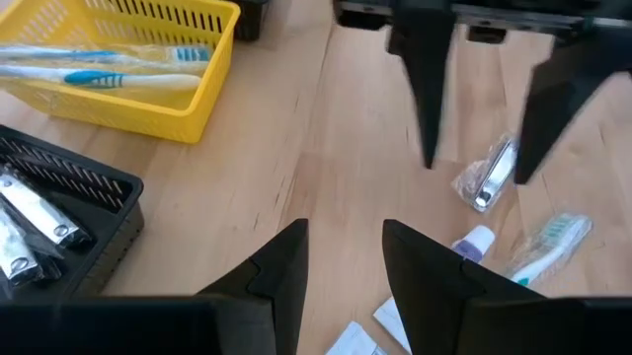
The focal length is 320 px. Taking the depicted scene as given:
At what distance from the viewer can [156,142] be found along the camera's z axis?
24.7 centimetres

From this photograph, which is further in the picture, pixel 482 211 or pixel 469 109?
pixel 469 109

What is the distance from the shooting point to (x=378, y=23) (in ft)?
0.61

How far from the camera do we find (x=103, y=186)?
0.635 ft

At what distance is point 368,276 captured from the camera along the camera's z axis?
0.715 feet

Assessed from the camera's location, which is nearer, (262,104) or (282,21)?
(262,104)

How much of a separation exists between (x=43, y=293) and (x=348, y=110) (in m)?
0.24

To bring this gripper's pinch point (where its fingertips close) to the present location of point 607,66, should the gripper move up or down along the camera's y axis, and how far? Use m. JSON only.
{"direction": "up", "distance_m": 0.069}

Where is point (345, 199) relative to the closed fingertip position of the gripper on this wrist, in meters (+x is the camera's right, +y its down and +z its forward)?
(0.010, -0.005, 0.133)

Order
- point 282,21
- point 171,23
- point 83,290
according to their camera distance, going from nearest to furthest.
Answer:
1. point 83,290
2. point 171,23
3. point 282,21

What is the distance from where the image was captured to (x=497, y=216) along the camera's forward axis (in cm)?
25.0

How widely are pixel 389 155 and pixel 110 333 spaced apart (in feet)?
0.81

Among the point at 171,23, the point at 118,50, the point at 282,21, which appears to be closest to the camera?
the point at 118,50

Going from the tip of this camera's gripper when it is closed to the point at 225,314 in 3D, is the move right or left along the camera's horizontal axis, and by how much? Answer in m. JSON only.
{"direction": "left", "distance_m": 0.022}

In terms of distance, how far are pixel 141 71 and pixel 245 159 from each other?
0.315 ft

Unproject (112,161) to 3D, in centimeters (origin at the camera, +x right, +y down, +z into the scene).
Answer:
(-15.3, -1.5, 23.6)

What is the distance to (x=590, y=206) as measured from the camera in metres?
0.26

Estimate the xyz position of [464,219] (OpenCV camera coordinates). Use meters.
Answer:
(0.113, 0.030, 0.246)

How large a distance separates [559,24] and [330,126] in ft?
0.53

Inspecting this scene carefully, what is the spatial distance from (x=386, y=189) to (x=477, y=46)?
0.21m

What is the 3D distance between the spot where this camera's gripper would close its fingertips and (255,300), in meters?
0.06

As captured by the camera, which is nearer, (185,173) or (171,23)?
(185,173)

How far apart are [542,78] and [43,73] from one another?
288 millimetres

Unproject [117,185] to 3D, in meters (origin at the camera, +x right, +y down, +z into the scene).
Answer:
(-0.117, 0.003, 0.184)

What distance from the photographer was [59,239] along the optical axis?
7.59 inches

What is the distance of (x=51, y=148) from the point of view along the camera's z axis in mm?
180

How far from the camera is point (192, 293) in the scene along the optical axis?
20.1cm
